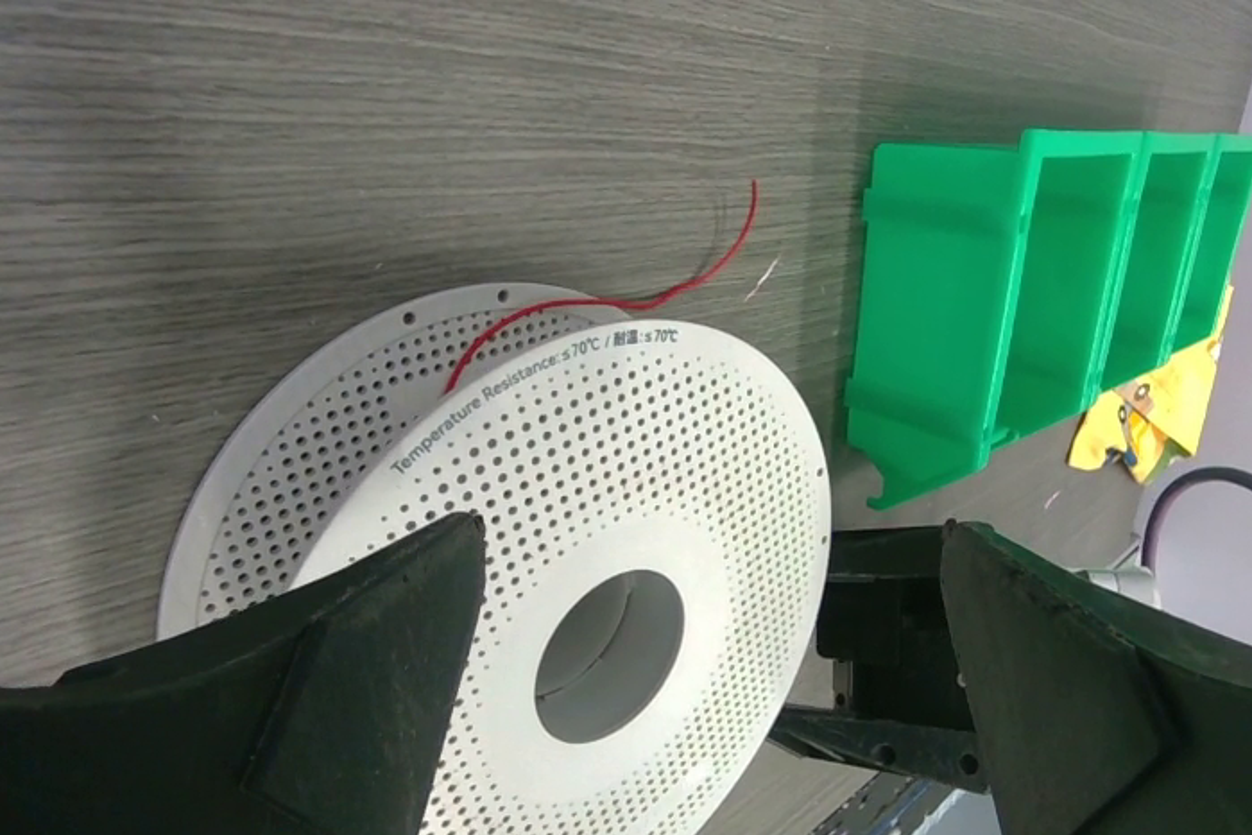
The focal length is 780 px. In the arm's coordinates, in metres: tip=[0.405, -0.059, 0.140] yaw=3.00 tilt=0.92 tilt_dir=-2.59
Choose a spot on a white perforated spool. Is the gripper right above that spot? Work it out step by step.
White perforated spool: pixel (357, 393)
Going straight down, the gripper lands at: (552, 455)
Offset right in the picture ~ -0.020 m
Offset up in the picture ~ 0.006 m
Picture right, in the arm's axes = (cos(yaw), sin(yaw)) = (cos(3.00), sin(3.00)) = (-0.990, 0.141)
Picture up, in the arm's axes = (-sin(yaw), cos(yaw)) = (-0.141, -0.990)
Move = offset right * picture right + offset up * picture up = -0.020 * (-0.990, 0.141) + 0.006 * (-0.141, -0.990) = (0.019, -0.009) m
New position = tip + move = (0.405, -0.059) + (0.019, -0.009) = (0.424, -0.068) m
Length of the move = sqrt(0.019**2 + (-0.009)**2) = 0.021 m
Lined up (within 0.02 m)? 0.021 >= 0.02, so no
